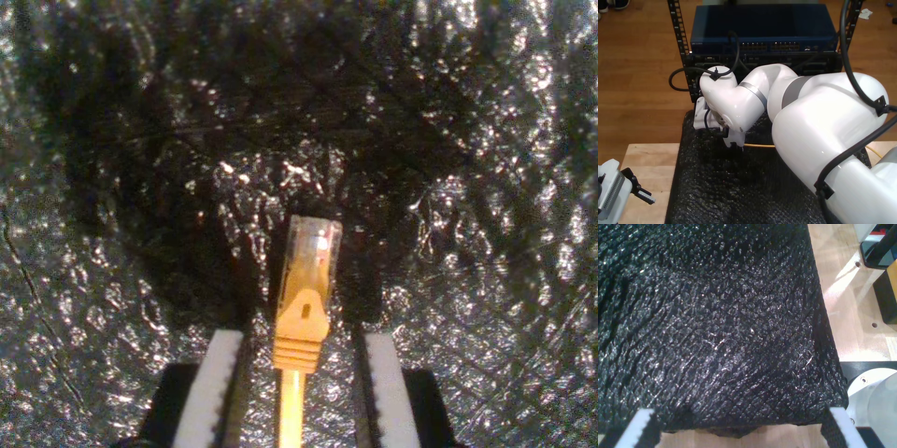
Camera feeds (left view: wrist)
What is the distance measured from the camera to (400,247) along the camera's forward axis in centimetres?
14.0

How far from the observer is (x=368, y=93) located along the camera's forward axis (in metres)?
0.117

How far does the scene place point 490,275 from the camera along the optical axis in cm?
14.8

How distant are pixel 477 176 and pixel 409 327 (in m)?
0.047

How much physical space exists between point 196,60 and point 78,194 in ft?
0.126

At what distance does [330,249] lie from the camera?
5.11 inches

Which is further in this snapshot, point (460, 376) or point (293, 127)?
point (460, 376)

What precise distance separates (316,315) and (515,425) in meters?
0.099

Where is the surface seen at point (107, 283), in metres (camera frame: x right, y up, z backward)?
(-0.046, -0.014, -0.133)

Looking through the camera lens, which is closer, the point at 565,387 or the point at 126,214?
the point at 126,214

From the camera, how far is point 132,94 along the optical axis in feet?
0.363

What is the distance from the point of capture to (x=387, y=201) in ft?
0.433

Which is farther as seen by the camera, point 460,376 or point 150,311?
point 460,376

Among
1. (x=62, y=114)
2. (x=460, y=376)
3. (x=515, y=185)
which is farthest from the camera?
(x=460, y=376)

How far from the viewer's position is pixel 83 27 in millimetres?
102

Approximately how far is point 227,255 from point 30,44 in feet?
0.195

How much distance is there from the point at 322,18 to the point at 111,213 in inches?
2.37

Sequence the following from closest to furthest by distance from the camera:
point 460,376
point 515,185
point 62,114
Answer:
point 62,114 < point 515,185 < point 460,376

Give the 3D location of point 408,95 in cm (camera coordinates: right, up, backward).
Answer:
(2.1, 2.6, -11.8)

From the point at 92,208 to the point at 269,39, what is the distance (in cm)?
5.2

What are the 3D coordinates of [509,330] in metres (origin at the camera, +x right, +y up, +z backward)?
(0.056, -0.030, -0.159)

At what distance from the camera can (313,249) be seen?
0.420 ft

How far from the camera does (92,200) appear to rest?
0.121m
